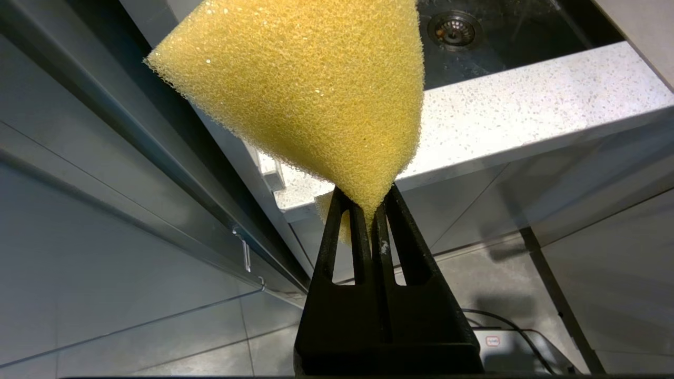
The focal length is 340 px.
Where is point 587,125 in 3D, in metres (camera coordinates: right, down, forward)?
(0.275, -0.076, 0.376)

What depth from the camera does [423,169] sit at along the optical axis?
36.1cm

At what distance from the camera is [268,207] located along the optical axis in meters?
0.37

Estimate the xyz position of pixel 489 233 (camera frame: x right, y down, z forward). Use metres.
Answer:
(0.437, 0.115, 0.988)

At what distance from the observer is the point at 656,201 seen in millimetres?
662

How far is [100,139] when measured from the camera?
172 millimetres

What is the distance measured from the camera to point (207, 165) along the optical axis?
27.8 centimetres

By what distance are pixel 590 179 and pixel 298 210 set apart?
1.921 ft

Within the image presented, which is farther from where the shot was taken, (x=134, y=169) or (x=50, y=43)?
(x=134, y=169)

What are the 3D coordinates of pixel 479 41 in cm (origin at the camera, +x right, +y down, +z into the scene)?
(30.1, -32.4, 72.6)

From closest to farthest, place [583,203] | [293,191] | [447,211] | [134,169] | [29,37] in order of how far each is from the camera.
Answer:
1. [29,37]
2. [134,169]
3. [293,191]
4. [447,211]
5. [583,203]

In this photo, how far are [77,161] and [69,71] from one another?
0.131ft

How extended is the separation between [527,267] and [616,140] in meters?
0.70

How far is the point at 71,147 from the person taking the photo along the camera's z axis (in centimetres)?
15.6

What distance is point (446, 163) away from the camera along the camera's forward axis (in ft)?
1.19

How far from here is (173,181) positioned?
0.795 ft

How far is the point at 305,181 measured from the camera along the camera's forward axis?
1.230ft

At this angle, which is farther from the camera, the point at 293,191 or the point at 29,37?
the point at 293,191

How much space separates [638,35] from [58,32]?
0.59 metres

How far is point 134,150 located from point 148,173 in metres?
0.02

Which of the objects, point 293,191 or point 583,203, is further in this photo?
point 583,203

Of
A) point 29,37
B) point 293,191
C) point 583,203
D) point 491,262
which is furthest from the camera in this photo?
point 491,262

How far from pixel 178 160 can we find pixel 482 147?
29.7 cm
